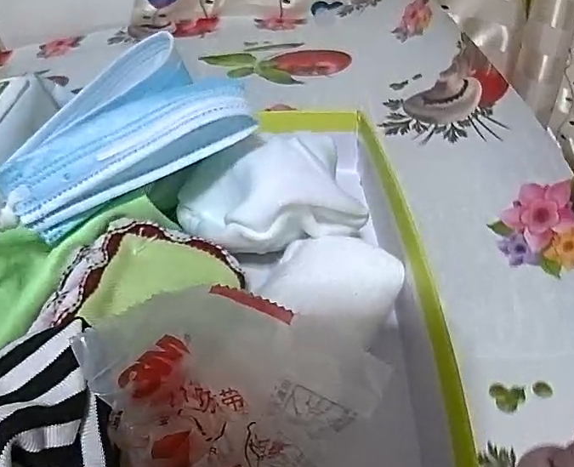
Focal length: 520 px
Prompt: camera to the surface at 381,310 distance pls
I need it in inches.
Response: 6.8 in or so.

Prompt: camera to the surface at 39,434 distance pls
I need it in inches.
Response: Estimated at 3.5 in.

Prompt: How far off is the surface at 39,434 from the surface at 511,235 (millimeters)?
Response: Roughly 210 mm in a straight line.

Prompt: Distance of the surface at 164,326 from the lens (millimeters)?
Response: Approximately 110 mm.

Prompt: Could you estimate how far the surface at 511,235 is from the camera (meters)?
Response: I'd estimate 0.227 m.

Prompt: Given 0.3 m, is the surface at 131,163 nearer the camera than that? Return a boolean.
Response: true

